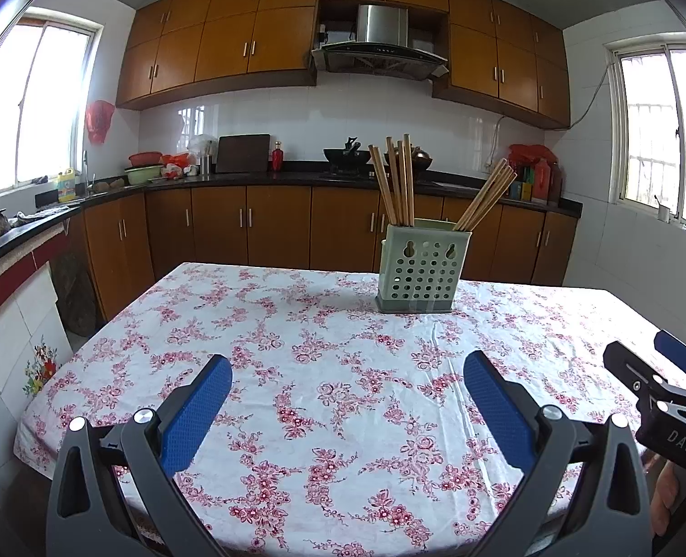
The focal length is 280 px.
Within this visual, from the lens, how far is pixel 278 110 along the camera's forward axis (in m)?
1.74

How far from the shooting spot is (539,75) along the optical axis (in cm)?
124.4

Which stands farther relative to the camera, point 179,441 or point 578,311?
point 578,311

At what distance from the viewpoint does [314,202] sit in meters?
1.47

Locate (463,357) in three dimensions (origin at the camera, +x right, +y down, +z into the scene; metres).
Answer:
(0.154, 0.102, 0.326)

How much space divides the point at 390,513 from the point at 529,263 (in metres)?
1.92

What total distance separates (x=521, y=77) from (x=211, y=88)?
2.22 metres

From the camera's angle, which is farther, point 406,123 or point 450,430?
point 406,123

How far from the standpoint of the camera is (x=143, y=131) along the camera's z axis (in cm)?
173.1

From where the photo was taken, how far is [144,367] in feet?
0.84

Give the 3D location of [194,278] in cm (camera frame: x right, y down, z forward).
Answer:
(-29.0, 0.0, 49.2)

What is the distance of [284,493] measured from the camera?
0.16 m

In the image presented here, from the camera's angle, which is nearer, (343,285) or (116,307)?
(343,285)

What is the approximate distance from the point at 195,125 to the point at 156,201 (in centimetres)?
79.4

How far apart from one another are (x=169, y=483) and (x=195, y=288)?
46.7 centimetres

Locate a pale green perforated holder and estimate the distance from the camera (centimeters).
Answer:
(420,271), 40.6 centimeters

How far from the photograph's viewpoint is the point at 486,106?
5.287 feet

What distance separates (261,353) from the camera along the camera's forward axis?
317mm
